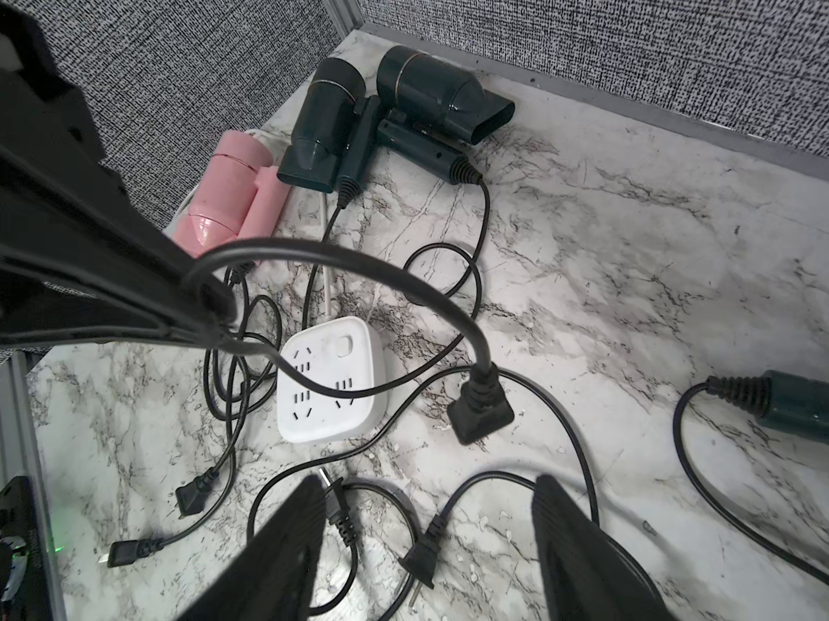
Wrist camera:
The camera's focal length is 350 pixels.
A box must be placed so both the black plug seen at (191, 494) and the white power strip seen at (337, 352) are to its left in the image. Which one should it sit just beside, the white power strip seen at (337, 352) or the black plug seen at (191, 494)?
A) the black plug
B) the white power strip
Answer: B
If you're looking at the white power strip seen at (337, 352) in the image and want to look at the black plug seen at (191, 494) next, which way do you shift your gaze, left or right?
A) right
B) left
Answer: B
